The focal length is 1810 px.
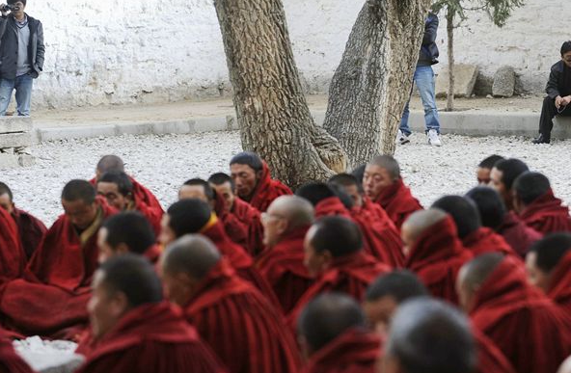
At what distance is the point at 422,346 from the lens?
152 inches

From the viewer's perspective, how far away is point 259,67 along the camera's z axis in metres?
13.6

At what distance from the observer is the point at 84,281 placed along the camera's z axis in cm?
926

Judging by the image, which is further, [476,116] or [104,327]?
[476,116]

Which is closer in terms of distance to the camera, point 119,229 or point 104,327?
point 104,327

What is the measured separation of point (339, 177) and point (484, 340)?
467cm

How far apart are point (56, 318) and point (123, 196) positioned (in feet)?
2.87

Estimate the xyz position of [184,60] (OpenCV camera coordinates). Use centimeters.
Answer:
(-159, -200, 2862)

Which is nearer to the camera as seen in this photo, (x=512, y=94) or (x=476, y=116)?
(x=476, y=116)

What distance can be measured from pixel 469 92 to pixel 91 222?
17042 mm

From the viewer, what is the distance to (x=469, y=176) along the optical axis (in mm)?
16500

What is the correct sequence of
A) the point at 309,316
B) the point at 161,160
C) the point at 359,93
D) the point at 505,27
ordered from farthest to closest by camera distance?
the point at 505,27 → the point at 161,160 → the point at 359,93 → the point at 309,316

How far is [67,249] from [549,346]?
4087 mm

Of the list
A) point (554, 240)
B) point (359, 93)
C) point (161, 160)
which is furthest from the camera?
point (161, 160)

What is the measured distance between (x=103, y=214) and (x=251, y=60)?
182 inches

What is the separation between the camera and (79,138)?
22399 millimetres

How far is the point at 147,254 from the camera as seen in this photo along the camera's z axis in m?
7.07

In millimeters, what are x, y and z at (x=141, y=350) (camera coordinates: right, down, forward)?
(-415, 472, 5206)

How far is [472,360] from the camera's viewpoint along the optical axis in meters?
3.97

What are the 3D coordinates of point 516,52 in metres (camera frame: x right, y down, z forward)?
(3.28, -1.90, 25.63)

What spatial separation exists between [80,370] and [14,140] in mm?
13205

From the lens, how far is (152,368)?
5.20m

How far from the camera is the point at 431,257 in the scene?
6986mm
